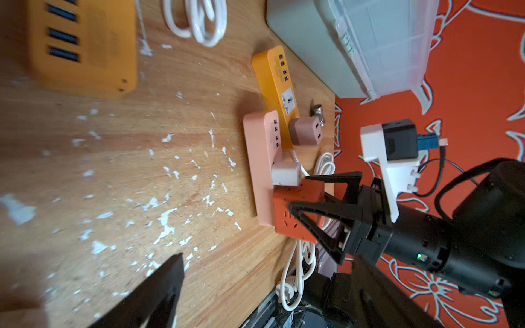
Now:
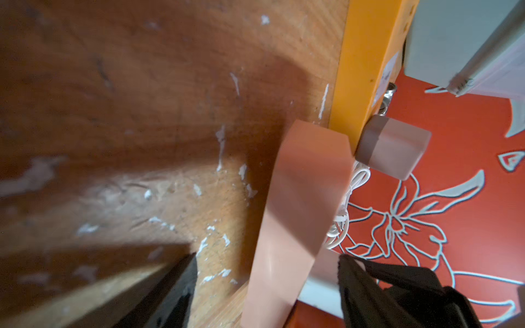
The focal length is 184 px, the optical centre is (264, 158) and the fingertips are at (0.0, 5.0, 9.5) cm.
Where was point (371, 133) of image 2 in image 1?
[292, 127]
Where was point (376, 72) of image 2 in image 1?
[277, 98]
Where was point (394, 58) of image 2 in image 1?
[289, 90]
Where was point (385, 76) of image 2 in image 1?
[287, 99]
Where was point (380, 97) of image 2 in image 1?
[293, 109]
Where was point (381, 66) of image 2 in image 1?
[278, 95]
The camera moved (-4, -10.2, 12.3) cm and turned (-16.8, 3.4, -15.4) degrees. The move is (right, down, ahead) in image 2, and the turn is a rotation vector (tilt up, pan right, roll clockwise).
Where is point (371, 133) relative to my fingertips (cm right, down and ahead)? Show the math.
In image 1: (292, 127)
Lens distortion: small
Corrected for the turn = (292, 127) rotated by (16.8, -3.4, 15.4) degrees = (298, 76)
Parallax in x = 298 - 371 = -73 px
Pixels from centre = 298 - 264 = 34 px
Depth = (focal length · move right - pixels from centre · move ahead) / parallax = (184 · (-4) - 34 · 12.3) / (-73) = (-736 - 418.2) / (-73) = -1154.2 / (-73) = 15.8 cm
Right of the camera ≈ 9.1 cm
Down from the camera ≈ -2.0 cm
From the fingertips = (right, down, depth) - fingertips = (9.1, -2.0, 15.8) - (0.0, 5.0, 9.5) = (9.1, -7.0, 6.3) cm
If I closed now, would that point be between the fingertips? no
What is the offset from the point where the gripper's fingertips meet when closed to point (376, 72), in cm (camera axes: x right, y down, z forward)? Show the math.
In image 1: (277, 98)
Lens distortion: small
Corrected for the turn = (277, 98) rotated by (16.8, -3.4, 15.4) degrees = (293, 36)
Parallax in x = 293 - 376 = -83 px
Pixels from centre = 293 - 264 = 29 px
Depth = (focal length · move right - pixels from centre · move ahead) / parallax = (184 · (-4) - 29 · 12.3) / (-83) = (-736 - 356.7) / (-83) = -1092.7 / (-83) = 13.2 cm
Right of the camera ≈ 8.1 cm
Down from the camera ≈ -5.8 cm
From the fingertips = (right, down, depth) - fingertips = (8.1, -5.8, 13.2) - (0.0, 5.0, 9.5) = (8.1, -10.8, 3.7) cm
If I closed now, would that point be between the fingertips? no
